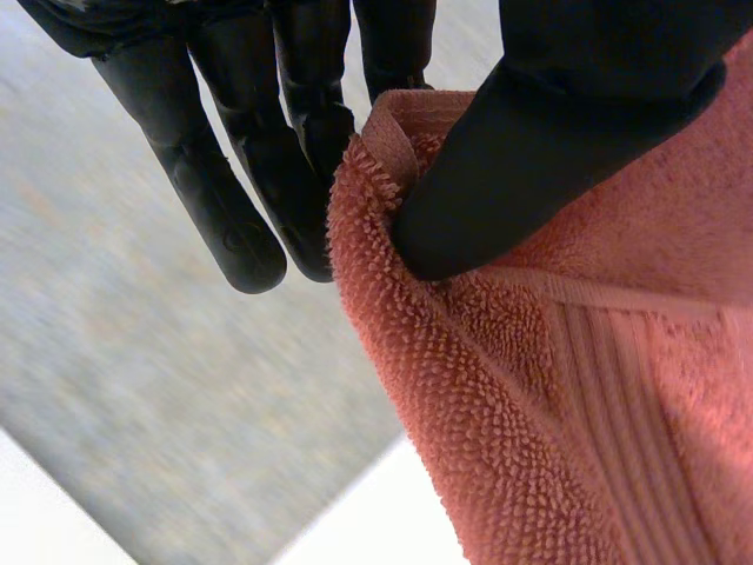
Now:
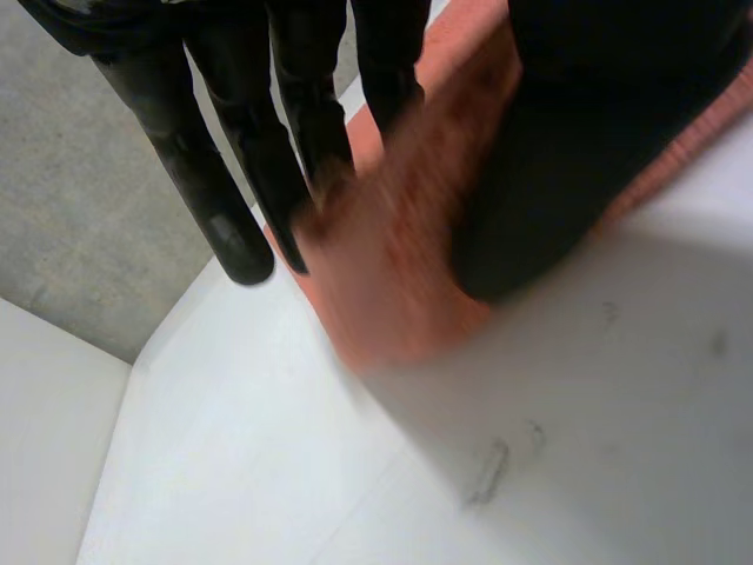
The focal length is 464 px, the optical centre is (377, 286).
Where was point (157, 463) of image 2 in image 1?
out of view
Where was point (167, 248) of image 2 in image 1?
[270, 519]
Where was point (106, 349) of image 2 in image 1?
out of view
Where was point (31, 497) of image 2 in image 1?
out of view
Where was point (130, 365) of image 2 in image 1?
out of view
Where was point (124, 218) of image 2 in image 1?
[242, 488]
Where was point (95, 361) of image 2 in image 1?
out of view
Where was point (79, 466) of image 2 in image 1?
out of view
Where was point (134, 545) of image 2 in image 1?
out of view
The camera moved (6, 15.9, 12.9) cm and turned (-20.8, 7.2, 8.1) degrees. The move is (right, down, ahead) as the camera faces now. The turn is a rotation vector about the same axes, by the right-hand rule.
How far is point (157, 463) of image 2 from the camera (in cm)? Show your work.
Same point in image 1: out of view, so can't triangulate
Depth by eye ≈ 30.1 cm
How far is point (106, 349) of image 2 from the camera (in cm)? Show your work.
Same point in image 1: out of view, so can't triangulate
Depth by eye ≈ 60.7 cm
